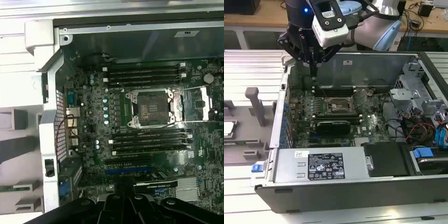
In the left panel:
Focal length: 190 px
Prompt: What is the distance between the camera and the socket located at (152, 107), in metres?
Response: 0.36 m

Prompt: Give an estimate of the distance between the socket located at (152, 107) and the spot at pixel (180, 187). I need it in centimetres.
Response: 16 cm

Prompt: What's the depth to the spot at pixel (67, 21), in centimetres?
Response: 21 cm

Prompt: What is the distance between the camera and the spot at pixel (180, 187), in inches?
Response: 14 in

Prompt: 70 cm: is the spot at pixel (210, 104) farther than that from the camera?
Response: no

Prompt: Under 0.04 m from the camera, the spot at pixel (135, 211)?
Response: no

